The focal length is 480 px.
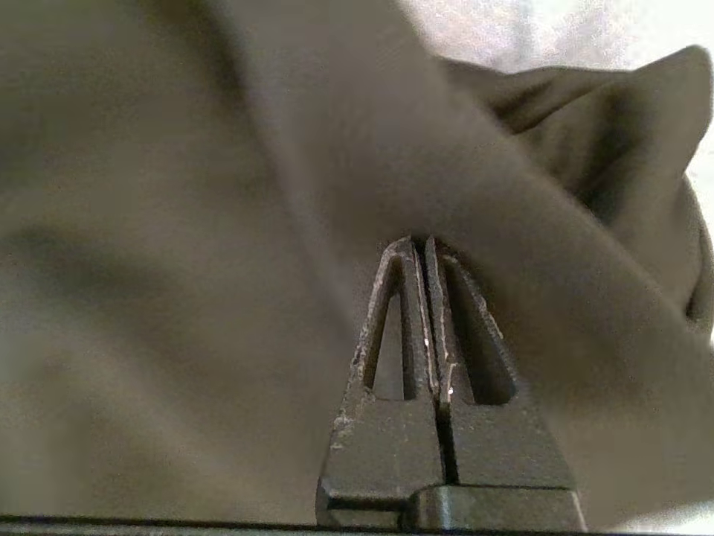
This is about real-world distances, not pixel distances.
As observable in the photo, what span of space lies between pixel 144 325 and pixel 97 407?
0.029 metres

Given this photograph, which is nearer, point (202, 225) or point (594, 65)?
point (202, 225)

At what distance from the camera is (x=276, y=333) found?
166 millimetres

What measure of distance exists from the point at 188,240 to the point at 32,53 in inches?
2.89

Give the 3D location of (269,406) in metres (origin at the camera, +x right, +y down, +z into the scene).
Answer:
(-0.029, 0.047, 0.164)

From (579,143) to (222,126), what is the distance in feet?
0.431

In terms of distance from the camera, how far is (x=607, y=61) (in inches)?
8.74

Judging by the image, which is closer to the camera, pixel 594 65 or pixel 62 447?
pixel 62 447

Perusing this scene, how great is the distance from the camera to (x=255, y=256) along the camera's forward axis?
167mm

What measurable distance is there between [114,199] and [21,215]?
0.029 metres

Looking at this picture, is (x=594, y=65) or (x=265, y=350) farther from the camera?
(x=594, y=65)

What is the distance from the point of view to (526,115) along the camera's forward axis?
0.619 feet

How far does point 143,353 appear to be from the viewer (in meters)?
0.160

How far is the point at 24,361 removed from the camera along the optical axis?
156mm

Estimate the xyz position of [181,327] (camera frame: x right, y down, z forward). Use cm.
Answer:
(-5.9, 2.0, 16.3)

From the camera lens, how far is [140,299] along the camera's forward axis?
0.529ft

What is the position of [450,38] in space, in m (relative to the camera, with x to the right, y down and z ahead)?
(0.043, -0.106, 0.218)

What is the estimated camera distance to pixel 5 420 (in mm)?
155

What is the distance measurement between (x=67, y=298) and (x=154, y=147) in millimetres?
57

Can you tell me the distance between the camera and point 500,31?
220 millimetres

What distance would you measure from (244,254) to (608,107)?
145 millimetres
